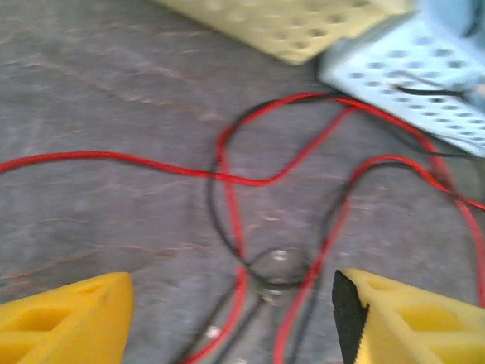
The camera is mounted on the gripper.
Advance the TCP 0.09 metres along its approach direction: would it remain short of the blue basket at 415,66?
yes
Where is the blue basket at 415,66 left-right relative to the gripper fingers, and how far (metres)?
For the blue basket at 415,66: 0.107 metres to the right.
